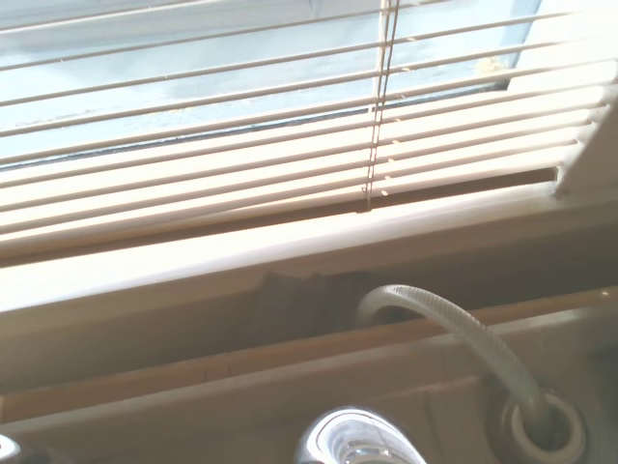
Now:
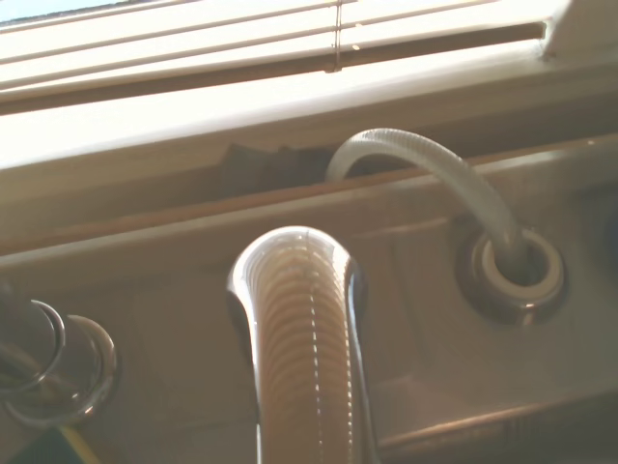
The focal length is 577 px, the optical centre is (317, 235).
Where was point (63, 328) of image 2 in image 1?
out of view
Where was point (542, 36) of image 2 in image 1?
[554, 178]
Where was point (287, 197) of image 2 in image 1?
[326, 349]
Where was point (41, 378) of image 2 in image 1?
out of view
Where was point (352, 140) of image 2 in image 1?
[383, 290]
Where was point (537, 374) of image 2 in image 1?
out of view
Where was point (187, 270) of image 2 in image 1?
[238, 427]
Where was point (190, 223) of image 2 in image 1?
[240, 380]
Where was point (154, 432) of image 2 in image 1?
out of view
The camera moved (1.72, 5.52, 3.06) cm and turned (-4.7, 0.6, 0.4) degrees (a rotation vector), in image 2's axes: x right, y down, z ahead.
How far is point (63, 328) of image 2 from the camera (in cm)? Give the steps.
In image 1: out of view, so can't triangulate
Depth: about 21.2 cm
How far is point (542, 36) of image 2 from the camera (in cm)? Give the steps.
In image 1: (554, 178)
Lens distortion: small
Without the rotation = (554, 178) rotated by (4.7, -0.6, -0.4) degrees = (549, 128)
Shift in y = 128 - 36 = 92 px
Pixels from centre = 128 - 235 = -107 px
Depth = (focal length * move down - pixels from centre * move ahead) / shift = (577 * 5.52 - (-107) * 3.06) / 92 = (3185.04 - (-327.42)) / 92 = 3512.46 / 92 = 38.2 cm
